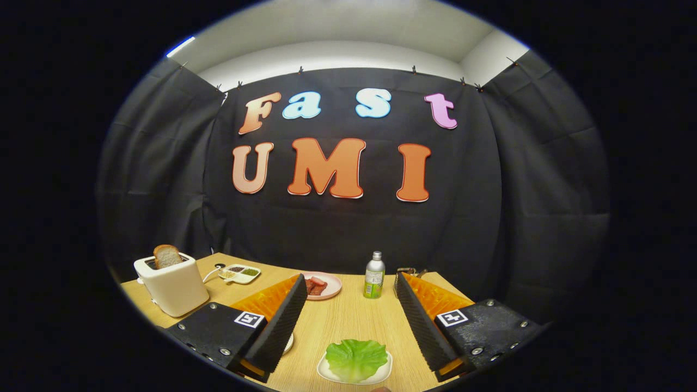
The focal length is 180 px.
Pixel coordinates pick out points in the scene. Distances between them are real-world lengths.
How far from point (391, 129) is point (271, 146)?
0.648m

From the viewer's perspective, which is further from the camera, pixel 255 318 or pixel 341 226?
pixel 341 226

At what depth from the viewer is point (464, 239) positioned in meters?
0.770

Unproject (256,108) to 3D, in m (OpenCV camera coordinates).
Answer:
(-0.642, -0.715, 0.890)

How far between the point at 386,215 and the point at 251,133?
3.127 feet

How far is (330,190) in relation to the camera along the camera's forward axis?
82.5 cm

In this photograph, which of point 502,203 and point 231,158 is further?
point 231,158

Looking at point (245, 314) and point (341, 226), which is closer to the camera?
point (245, 314)

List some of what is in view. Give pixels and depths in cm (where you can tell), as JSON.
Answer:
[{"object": "crinkled green lettuce leaf", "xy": [355, 357]}, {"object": "cream toaster", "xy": [172, 284]}, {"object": "bread slice", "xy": [167, 255]}, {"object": "small white tray", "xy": [326, 374]}, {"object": "green-labelled bottle", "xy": [374, 276], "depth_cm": 50.4}]

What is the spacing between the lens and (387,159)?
0.808m

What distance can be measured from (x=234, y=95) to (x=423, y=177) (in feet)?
5.036

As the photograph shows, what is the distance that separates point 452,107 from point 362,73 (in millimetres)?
605

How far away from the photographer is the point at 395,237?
2.629 feet

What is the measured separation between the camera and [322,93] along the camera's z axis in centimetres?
85.0

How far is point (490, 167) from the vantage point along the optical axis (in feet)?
2.508

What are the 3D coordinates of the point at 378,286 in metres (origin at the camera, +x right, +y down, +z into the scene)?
(0.078, 0.303, 0.505)

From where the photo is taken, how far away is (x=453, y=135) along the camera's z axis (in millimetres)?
788

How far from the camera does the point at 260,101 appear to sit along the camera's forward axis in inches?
34.99
